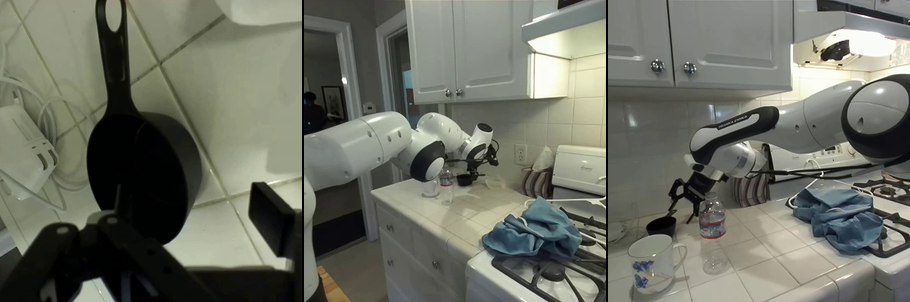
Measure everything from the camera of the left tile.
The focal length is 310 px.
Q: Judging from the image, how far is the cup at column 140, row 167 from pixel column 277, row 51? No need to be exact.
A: 119 millimetres.
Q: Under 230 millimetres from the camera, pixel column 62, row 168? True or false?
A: False.
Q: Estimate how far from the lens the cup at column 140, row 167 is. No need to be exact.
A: 233 millimetres.
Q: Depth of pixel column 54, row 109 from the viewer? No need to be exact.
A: 295 millimetres.
